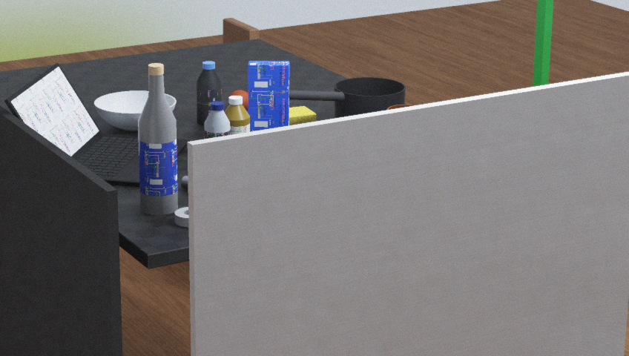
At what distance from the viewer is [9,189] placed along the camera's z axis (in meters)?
3.335

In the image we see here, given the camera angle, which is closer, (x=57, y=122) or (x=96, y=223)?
(x=96, y=223)

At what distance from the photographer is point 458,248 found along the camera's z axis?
302.6 cm

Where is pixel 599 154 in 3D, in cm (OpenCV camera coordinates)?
(57.5, -4.7, 314.5)

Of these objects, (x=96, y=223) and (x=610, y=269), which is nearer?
(x=96, y=223)

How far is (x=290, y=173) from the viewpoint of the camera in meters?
2.777

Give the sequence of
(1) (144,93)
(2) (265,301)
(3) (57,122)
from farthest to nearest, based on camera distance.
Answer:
(1) (144,93) → (3) (57,122) → (2) (265,301)

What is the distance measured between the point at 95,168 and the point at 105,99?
1.357 ft

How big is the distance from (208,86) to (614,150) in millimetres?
1021

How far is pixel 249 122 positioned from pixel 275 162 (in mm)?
708

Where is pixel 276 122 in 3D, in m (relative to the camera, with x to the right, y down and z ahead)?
(-0.087, -0.125, 3.541)

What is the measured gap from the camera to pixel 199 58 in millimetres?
4327

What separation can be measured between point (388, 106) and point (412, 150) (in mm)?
766

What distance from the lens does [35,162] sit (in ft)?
10.371

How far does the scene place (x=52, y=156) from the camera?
306.7 cm

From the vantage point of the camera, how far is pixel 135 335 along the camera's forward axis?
186.22 inches

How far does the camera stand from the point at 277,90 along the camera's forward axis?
11.538 ft
